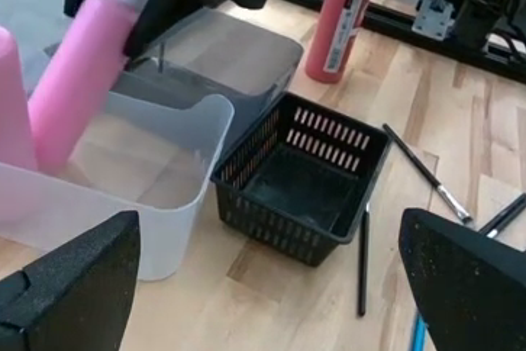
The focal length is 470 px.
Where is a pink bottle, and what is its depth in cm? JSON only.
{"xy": [83, 64], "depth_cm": 34.3}
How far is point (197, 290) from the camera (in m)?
0.329
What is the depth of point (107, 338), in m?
0.087
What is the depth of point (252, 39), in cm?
50.1
